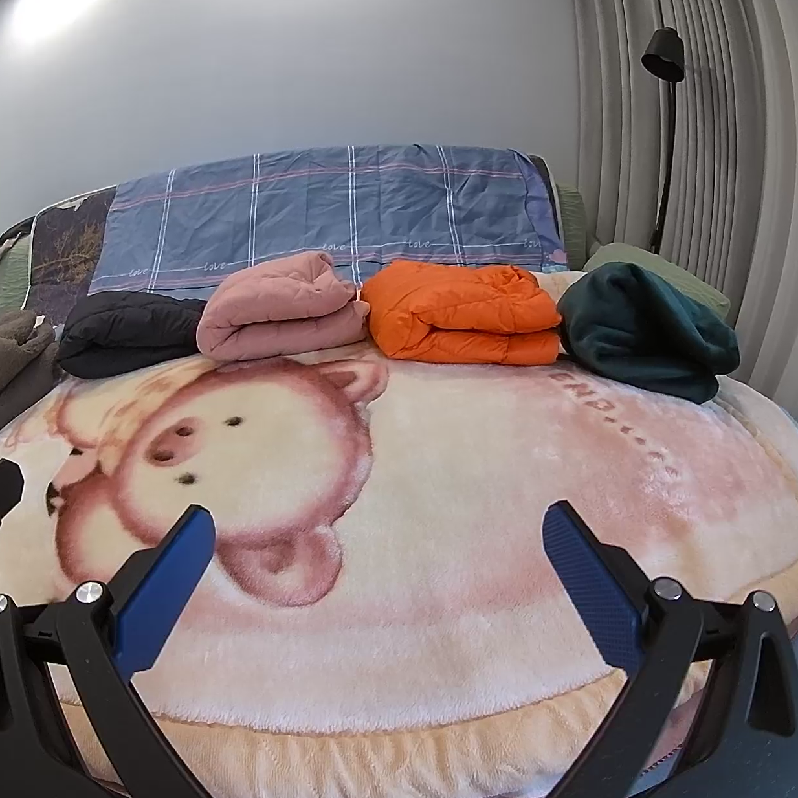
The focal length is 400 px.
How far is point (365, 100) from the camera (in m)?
1.140
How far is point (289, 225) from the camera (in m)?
1.111
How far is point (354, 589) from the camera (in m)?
0.242
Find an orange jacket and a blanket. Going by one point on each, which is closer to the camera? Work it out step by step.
Orange jacket: pixel (462, 316), depth: about 45.4 cm
Blanket: pixel (452, 490), depth: about 31.1 cm
Compare the depths: 31.1 < 45.4
Closer to the camera: blanket
